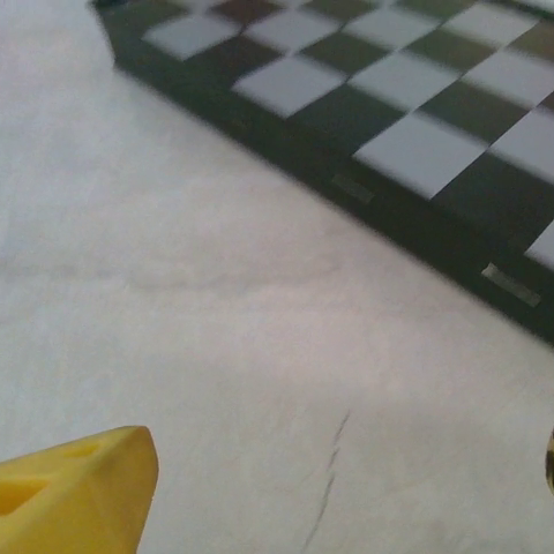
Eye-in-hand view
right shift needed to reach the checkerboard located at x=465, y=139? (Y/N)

Y

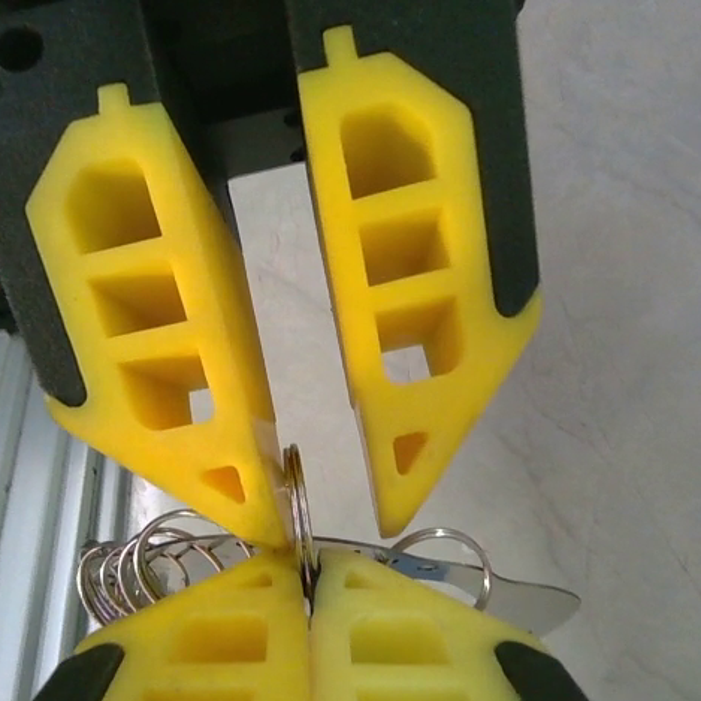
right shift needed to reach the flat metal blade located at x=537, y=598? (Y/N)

Y

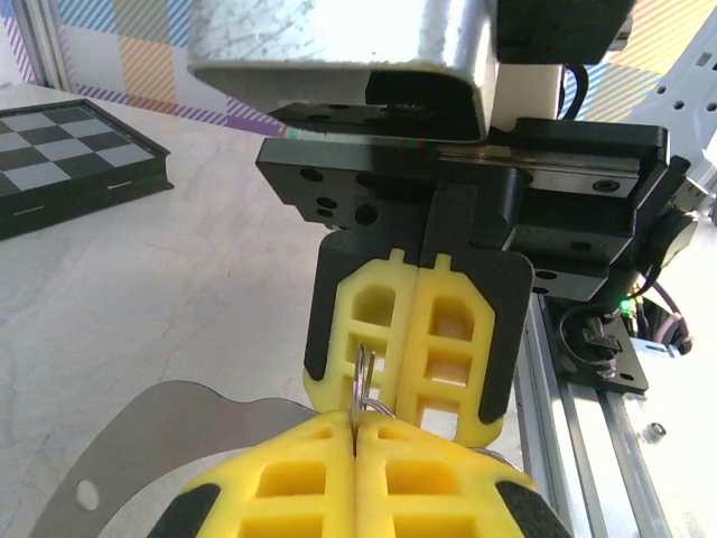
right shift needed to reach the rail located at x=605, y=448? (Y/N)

Y

